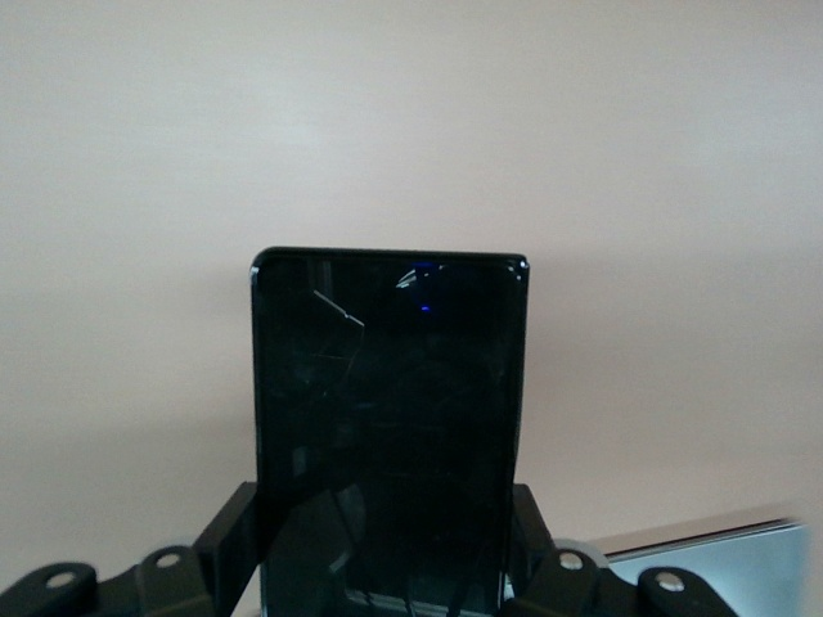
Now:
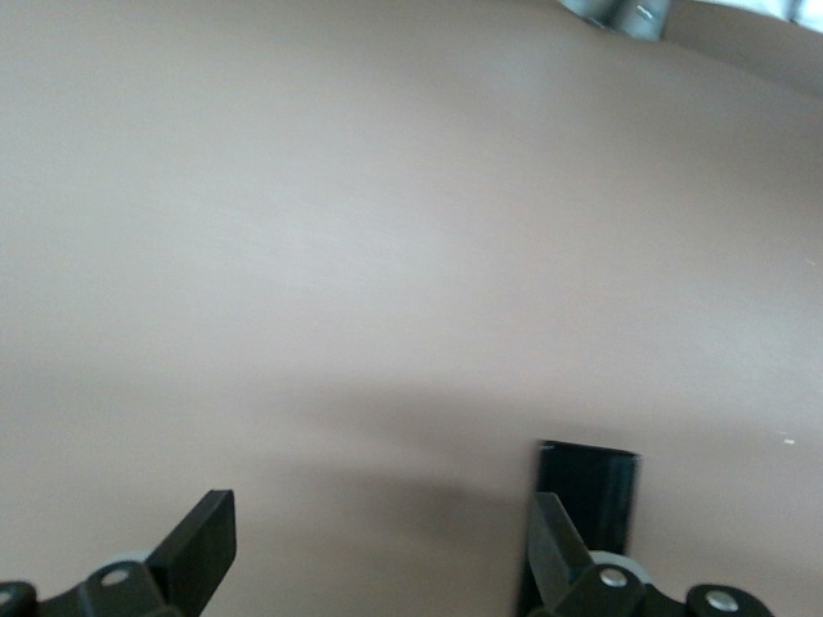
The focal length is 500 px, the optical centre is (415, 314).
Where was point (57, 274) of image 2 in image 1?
[159, 199]
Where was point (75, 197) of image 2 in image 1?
[144, 104]
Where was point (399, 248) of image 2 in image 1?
[515, 66]
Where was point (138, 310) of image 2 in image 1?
[261, 213]
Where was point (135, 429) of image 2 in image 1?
hidden
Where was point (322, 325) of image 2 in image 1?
[456, 174]
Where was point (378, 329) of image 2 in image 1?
[514, 161]
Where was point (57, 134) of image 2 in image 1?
[92, 30]
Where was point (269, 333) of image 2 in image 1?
[405, 197]
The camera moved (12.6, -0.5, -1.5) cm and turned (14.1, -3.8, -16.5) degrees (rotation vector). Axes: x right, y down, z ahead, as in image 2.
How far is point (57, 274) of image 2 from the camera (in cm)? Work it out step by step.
In image 1: (159, 199)
Lens distortion: small
Corrected for the turn = (159, 199) rotated by (-14.1, 3.8, 16.5) degrees = (231, 266)
Shift in x = 231 - 57 = 174 px
Pixels from centre = 231 - 415 = -184 px
Depth = (focal length * move right - pixels from centre * move ahead) / shift = (500 * 12.6 - (-184) * (-1.5)) / 174 = (6300 - 276) / 174 = 6024 / 174 = 34.6 cm
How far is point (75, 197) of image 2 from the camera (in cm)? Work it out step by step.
In image 1: (144, 104)
Lens distortion: small
Corrected for the turn = (144, 104) rotated by (-14.1, 3.8, 16.5) degrees = (251, 185)
Shift in x = 251 - 75 = 176 px
Pixels from centre = 251 - 415 = -164 px
Depth = (focal length * move right - pixels from centre * move ahead) / shift = (500 * 12.6 - (-164) * (-1.5)) / 176 = (6300 - 246) / 176 = 6054 / 176 = 34.4 cm
